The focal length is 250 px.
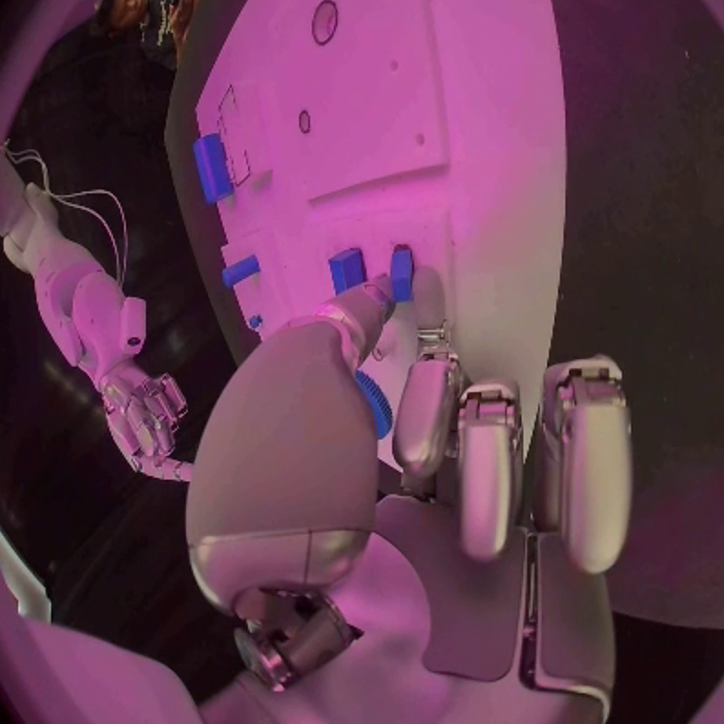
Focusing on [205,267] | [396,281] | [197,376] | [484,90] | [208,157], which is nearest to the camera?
[484,90]

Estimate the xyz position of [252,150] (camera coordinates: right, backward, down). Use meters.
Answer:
(-0.093, -0.165, -0.135)

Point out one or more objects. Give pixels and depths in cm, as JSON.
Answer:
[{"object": "blue cylinder", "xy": [210, 165], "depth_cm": 20.7}, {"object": "small blue peg", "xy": [400, 270], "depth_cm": 12.3}]

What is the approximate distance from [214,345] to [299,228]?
1.108 metres

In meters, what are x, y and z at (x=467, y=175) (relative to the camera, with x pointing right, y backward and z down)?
(0.045, -0.092, -0.067)

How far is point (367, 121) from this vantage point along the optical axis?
103 mm

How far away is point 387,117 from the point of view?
0.096 metres

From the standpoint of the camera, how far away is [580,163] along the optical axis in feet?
0.192

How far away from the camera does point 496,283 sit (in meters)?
0.107

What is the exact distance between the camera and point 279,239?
0.219m

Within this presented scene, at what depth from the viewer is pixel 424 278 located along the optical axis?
0.120 m

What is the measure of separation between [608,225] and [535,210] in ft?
0.106

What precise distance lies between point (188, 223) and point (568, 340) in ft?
2.148

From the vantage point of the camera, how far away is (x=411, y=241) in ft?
0.399

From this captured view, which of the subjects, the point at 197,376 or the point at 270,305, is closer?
the point at 270,305

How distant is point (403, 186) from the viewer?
11.6 centimetres

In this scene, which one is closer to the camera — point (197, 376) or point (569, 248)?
point (569, 248)

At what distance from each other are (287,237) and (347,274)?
101 millimetres
